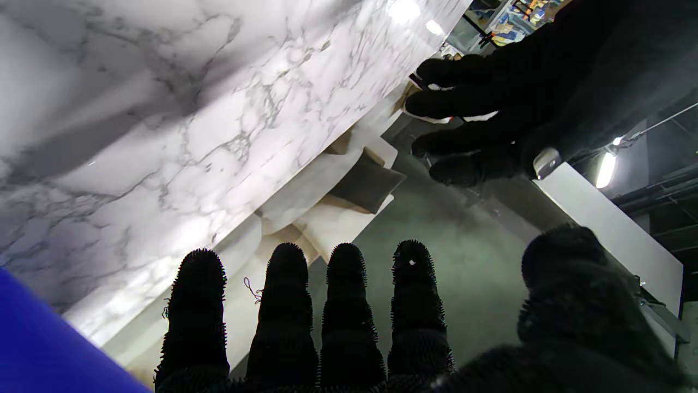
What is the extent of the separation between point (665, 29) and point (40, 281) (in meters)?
0.374

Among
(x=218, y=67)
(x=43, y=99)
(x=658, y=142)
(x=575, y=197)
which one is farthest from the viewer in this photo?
(x=658, y=142)

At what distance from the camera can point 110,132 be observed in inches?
5.75

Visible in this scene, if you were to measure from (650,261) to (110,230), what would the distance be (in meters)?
2.884

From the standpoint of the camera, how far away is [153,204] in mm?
225

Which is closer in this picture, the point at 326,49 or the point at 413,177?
the point at 326,49

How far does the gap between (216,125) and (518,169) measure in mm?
209

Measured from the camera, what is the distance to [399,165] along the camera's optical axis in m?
0.998

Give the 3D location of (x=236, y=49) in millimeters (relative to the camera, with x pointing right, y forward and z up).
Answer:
(-63, 177, 89)

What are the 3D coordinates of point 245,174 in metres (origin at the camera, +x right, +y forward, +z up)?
(-0.109, 0.334, 0.029)

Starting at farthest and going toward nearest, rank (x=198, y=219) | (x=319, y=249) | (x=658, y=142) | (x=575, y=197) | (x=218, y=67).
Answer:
(x=658, y=142)
(x=575, y=197)
(x=319, y=249)
(x=198, y=219)
(x=218, y=67)

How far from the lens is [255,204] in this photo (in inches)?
17.95

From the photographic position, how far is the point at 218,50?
166mm

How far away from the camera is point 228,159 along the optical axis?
0.898ft

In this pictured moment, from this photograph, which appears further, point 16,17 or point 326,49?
point 326,49

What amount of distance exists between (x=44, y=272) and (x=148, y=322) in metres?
0.466

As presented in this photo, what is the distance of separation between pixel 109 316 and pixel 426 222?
78.4 centimetres

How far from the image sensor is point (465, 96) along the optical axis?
216 mm

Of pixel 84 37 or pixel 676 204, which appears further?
pixel 676 204

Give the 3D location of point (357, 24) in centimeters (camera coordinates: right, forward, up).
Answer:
(1.5, 29.2, 17.2)

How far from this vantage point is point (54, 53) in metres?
0.102

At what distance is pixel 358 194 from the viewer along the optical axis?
2.858 ft

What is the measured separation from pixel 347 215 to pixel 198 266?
0.719 meters
